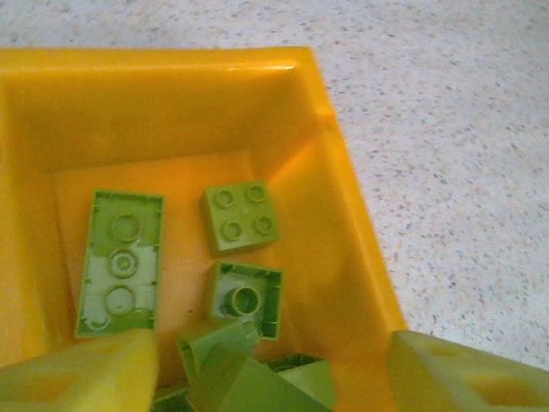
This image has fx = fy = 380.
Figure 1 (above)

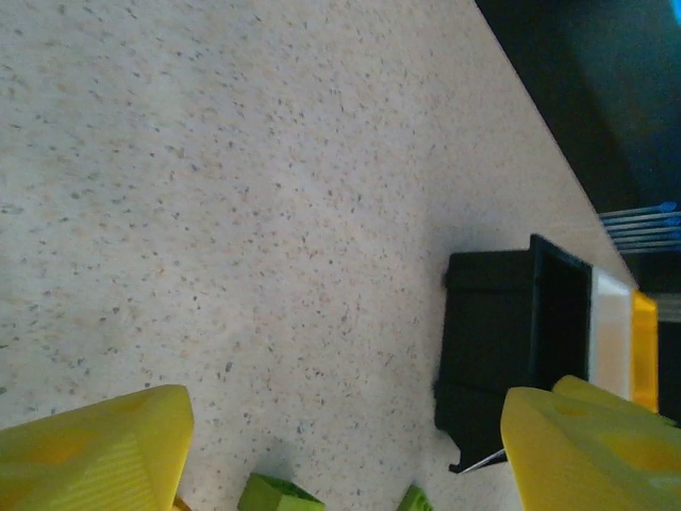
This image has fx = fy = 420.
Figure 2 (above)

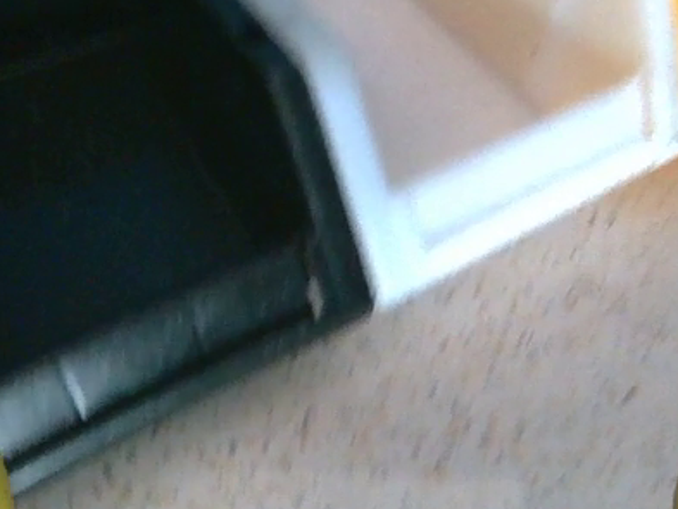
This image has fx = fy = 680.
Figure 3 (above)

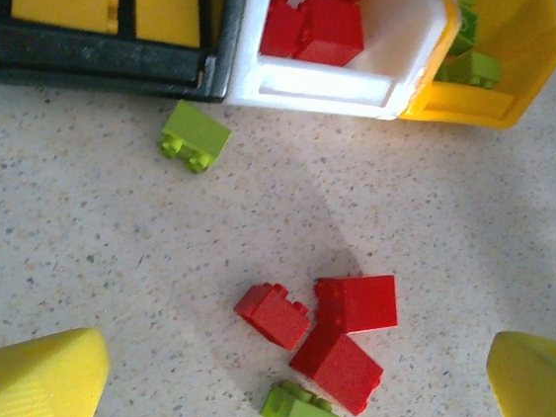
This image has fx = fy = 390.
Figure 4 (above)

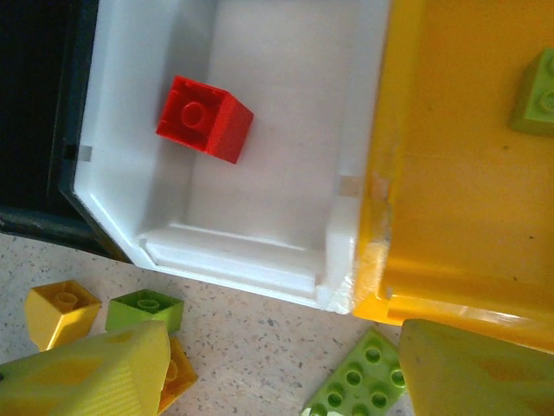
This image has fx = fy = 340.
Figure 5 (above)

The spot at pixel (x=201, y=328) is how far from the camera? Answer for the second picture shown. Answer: 21.1 centimetres
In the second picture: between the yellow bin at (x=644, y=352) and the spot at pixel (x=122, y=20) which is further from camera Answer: the yellow bin at (x=644, y=352)
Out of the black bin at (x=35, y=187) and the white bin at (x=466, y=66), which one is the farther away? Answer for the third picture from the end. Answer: the white bin
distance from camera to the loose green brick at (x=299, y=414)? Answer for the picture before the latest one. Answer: 20.3 centimetres
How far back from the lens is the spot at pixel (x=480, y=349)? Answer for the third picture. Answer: 20.4 centimetres
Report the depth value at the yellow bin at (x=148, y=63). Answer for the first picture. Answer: 12.7 centimetres
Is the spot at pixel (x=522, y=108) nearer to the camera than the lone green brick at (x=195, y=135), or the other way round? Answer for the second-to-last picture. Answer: the lone green brick at (x=195, y=135)
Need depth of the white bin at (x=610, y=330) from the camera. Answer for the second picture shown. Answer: 43.8 centimetres
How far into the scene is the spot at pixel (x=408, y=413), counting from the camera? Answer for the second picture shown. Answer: 31.5 centimetres
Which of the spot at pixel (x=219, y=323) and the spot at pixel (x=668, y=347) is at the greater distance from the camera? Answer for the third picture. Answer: the spot at pixel (x=668, y=347)
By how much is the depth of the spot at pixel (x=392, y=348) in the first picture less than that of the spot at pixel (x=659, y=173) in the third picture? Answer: 15.9 centimetres
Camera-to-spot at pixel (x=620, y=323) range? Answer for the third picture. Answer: 21.2 centimetres
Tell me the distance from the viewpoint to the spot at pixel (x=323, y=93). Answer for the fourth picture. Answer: 23.1 centimetres
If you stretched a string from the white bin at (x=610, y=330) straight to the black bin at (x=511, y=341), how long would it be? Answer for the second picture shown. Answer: 21.9 centimetres
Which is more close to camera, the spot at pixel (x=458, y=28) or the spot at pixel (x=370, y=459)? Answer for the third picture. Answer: the spot at pixel (x=370, y=459)
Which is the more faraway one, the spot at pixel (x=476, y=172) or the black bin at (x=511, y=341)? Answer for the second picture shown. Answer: the spot at pixel (x=476, y=172)
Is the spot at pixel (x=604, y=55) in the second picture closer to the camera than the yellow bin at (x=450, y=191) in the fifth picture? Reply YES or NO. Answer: NO
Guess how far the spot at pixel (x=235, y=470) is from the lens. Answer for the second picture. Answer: 22.0 centimetres
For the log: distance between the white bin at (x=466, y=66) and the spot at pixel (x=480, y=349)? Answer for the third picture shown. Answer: 12.8 centimetres
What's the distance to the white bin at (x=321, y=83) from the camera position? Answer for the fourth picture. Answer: 22.6 centimetres
